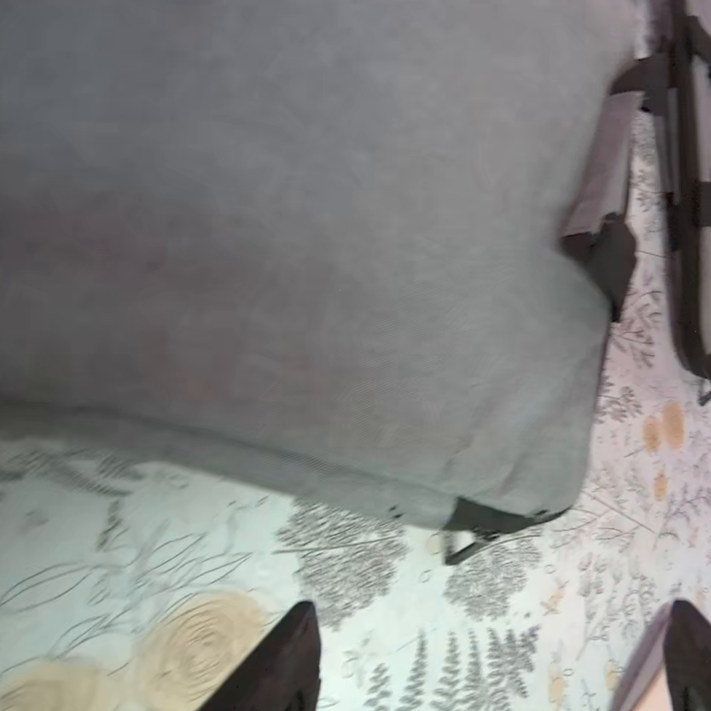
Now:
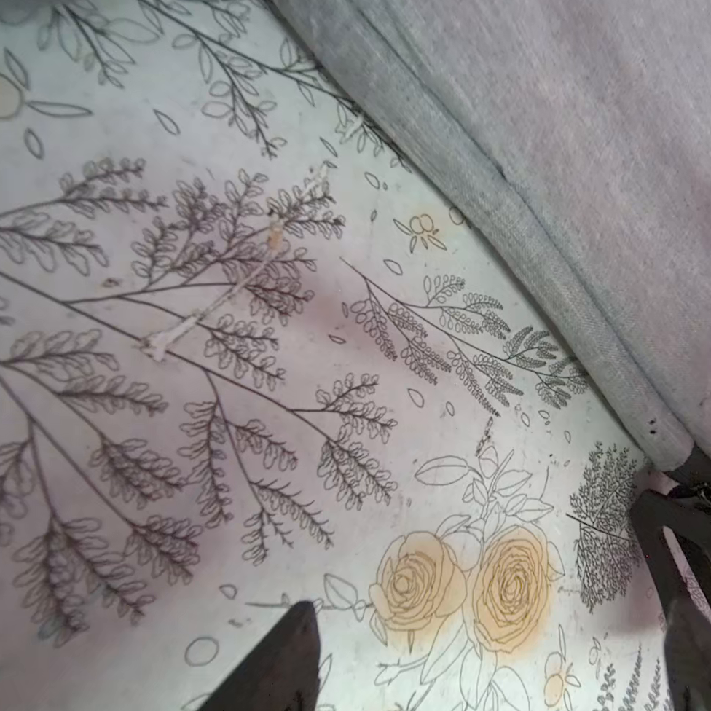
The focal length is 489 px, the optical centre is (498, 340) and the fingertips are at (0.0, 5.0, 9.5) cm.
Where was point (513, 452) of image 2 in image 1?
[167, 522]
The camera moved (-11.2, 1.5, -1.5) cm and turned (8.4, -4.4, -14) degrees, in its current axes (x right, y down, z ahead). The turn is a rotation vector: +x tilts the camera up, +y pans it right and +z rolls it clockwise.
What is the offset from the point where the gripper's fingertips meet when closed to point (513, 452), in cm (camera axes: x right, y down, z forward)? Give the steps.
Same point in image 1: (167, 522)
Lens distortion: small
With the camera's turn undone = (167, 522) rotated by (-8.4, 4.4, 14) degrees = (161, 512)
Disparity in x = 161 − 513 = -352 px
Pixels from centre = 161 − 498 = -337 px
Depth = (focal length × move right − pixels from centre × move ahead) / disparity = (489 × (-11.2) − (-337) × (-1.5)) / (-352) = (-5476.8 − 505.5) / (-352) = -5982.3 / (-352) = 17.0 cm
Right of the camera ≈ 0.5 cm
Down from the camera ≈ 3.6 cm
Offset = (right, down, depth) − fingertips = (0.5, 3.6, 17.0) − (0.0, 5.0, 9.5) = (0.5, -1.4, 7.5) cm
Between the fingers? no
